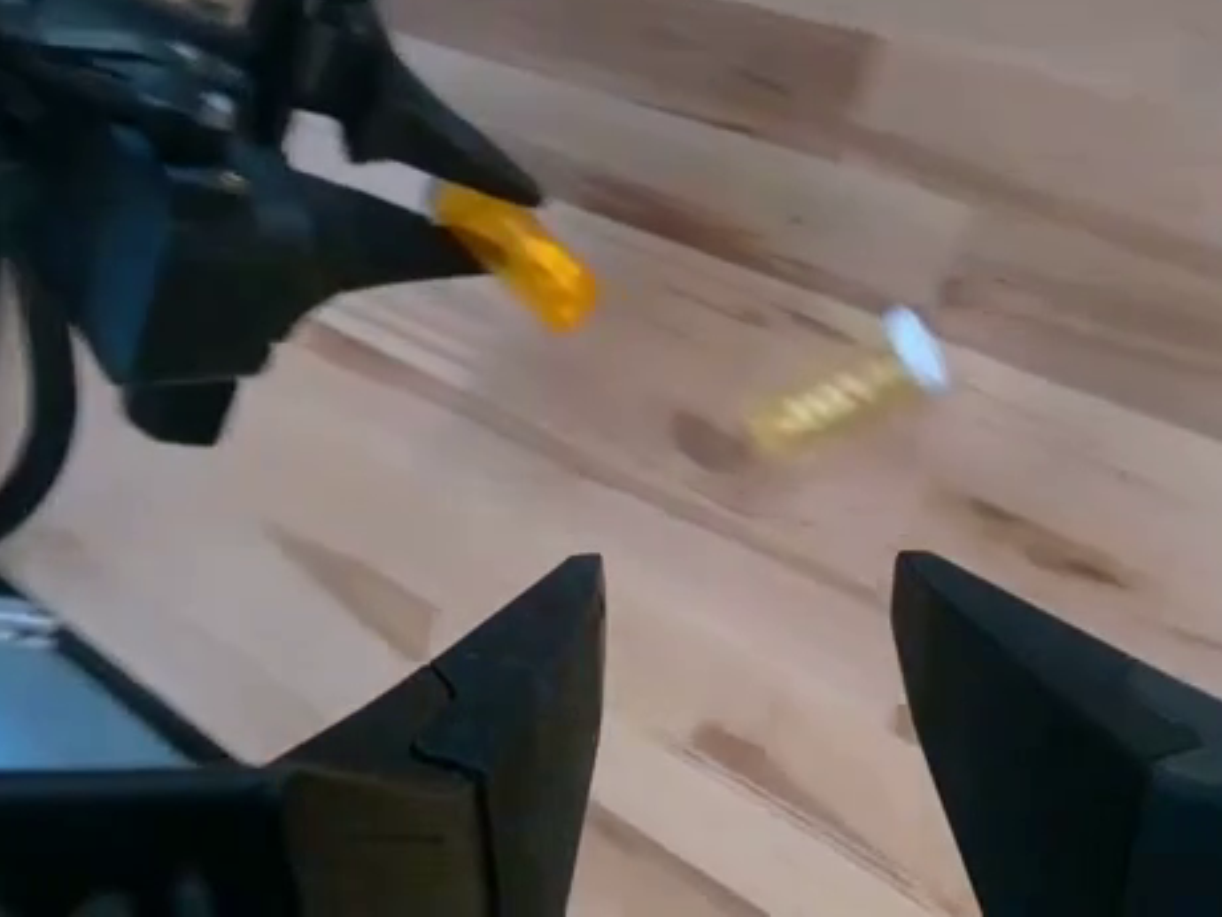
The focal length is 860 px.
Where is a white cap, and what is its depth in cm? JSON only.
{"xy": [915, 344], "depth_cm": 28.1}
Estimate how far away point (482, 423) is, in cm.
36.1
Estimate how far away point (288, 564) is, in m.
0.41
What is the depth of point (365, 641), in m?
0.39
